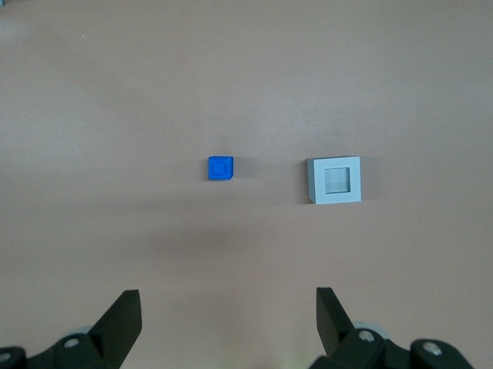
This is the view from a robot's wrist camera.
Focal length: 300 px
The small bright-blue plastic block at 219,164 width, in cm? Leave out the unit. 4.9
